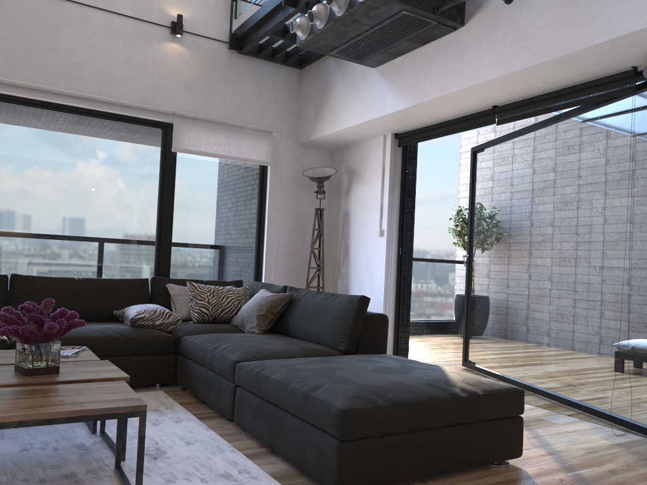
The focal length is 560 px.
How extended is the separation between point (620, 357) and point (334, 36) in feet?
9.21

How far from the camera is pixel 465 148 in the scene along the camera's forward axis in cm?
855

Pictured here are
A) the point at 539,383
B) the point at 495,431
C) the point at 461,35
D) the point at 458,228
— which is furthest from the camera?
the point at 458,228

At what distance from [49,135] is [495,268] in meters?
3.83

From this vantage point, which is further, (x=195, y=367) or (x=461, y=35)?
(x=461, y=35)

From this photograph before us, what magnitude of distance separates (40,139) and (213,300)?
1.91 m

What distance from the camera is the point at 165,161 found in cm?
494

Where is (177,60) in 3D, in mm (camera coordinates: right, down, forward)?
(-1285, -1685, 4944)

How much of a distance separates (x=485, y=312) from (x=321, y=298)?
1.93 meters

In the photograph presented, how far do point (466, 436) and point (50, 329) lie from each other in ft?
5.67

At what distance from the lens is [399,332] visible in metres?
4.98

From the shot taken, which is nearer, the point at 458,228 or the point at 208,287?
the point at 208,287

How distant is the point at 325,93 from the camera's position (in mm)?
5162

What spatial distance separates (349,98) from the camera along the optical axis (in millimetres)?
4811

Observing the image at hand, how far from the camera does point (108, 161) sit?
15.5ft

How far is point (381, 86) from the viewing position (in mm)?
4412

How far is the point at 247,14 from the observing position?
529 cm

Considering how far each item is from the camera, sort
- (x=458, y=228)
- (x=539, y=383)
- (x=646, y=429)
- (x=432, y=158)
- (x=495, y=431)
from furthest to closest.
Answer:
(x=432, y=158) > (x=458, y=228) > (x=539, y=383) > (x=646, y=429) > (x=495, y=431)

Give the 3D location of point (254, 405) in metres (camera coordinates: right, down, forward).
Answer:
(-0.33, 0.73, 2.64)

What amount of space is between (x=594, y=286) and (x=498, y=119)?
1.32 metres

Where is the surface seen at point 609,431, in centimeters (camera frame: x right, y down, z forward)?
(161, 102, 315)

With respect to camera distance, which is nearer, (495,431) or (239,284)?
(495,431)

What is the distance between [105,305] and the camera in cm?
412
